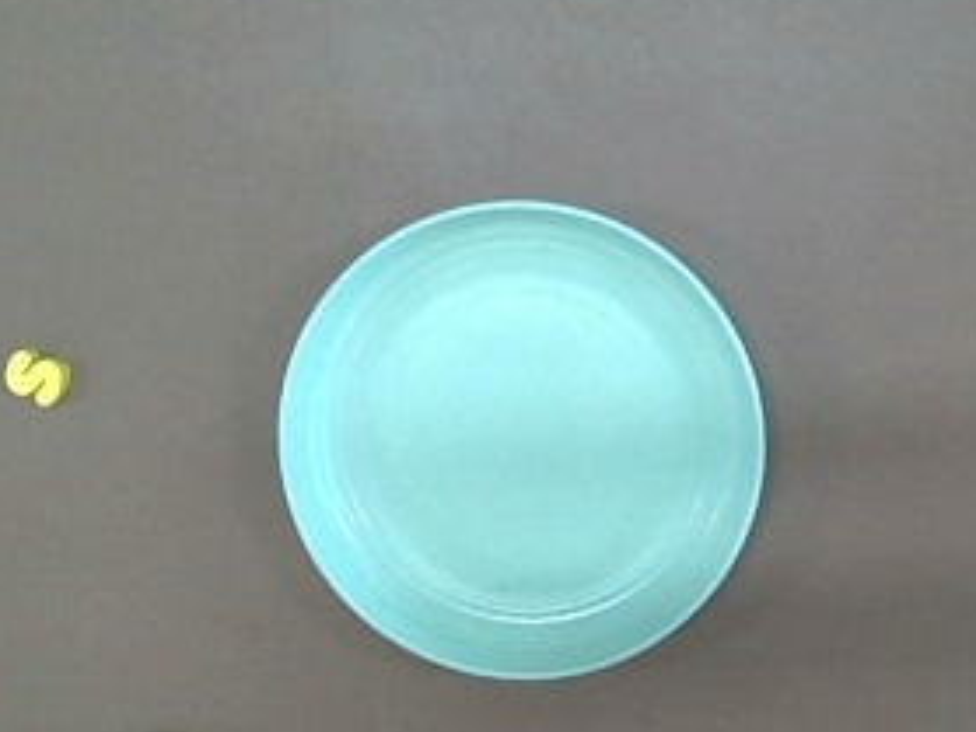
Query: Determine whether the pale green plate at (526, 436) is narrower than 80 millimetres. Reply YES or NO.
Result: NO
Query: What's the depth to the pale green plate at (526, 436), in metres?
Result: It's 0.572 metres away.
